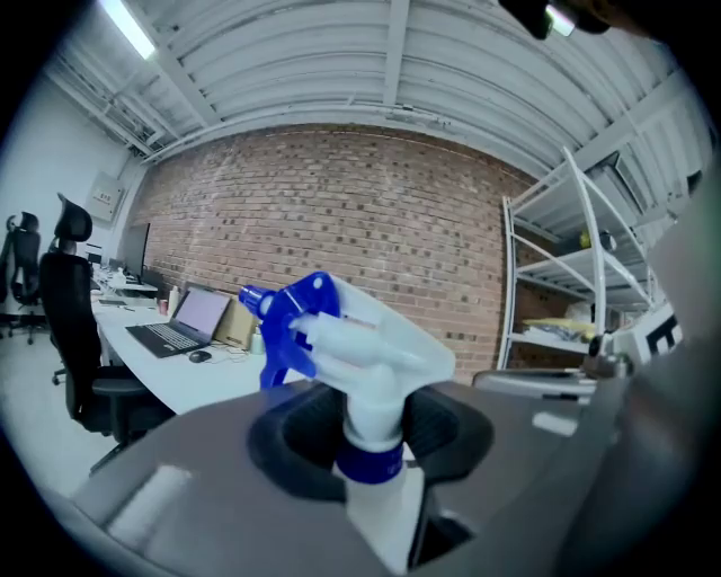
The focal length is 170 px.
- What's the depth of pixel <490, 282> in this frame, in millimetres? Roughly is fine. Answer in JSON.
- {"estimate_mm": 940}
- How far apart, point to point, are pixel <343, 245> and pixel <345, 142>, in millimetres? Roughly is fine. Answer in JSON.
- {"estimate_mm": 839}
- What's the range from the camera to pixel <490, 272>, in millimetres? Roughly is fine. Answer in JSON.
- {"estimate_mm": 946}
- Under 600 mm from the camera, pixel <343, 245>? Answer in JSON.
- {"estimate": false}
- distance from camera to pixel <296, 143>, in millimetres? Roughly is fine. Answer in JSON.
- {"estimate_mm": 1038}
